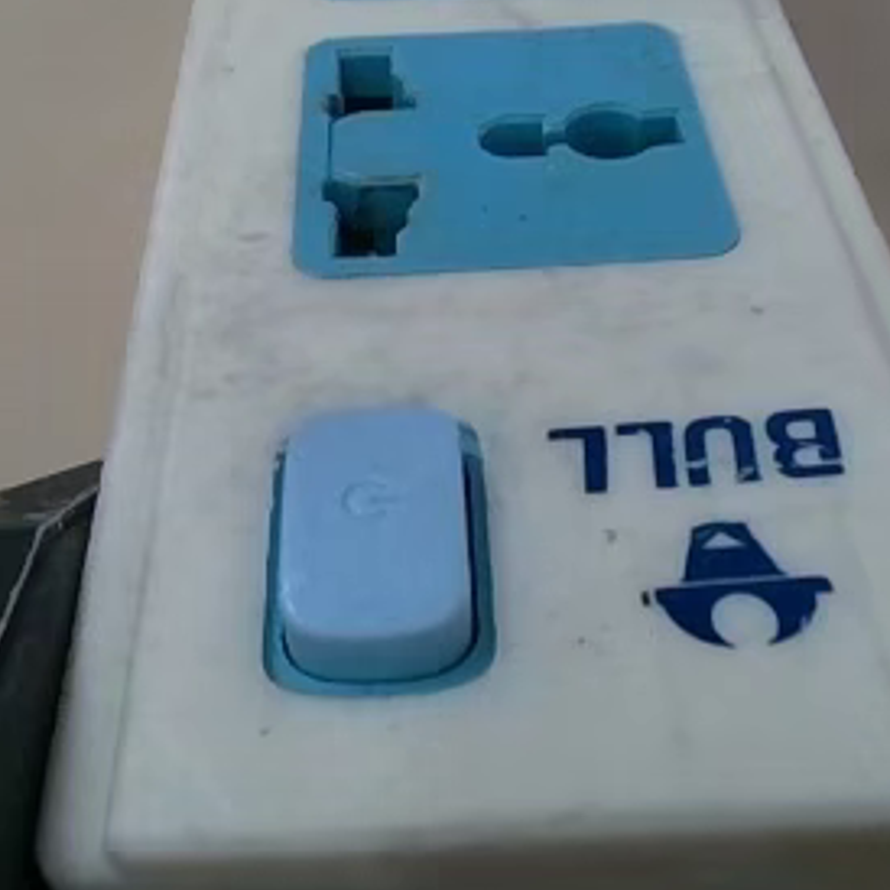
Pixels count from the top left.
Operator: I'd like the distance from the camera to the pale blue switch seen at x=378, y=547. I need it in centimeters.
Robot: 6.8 centimeters
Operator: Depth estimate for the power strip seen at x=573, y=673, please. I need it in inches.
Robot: 2.6 inches
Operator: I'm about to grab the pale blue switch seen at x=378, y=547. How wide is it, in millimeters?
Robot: 10 millimeters
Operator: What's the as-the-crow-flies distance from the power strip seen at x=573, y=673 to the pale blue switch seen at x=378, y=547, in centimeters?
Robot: 1.2 centimeters
